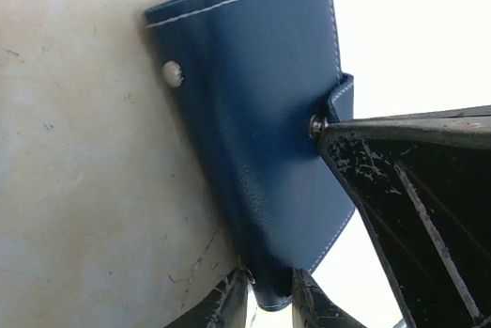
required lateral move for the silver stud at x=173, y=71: left
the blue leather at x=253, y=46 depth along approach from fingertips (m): 0.037
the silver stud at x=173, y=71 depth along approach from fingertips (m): 0.021
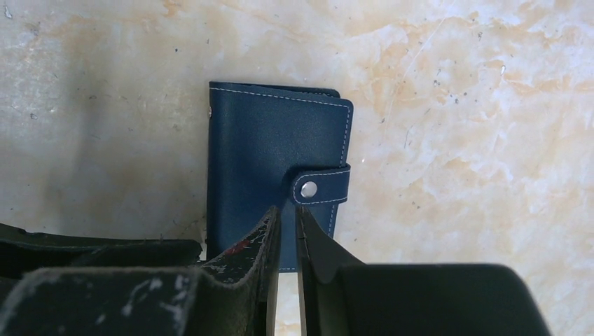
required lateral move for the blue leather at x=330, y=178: right
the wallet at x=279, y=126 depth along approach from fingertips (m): 0.042
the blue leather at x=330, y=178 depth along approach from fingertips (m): 0.027
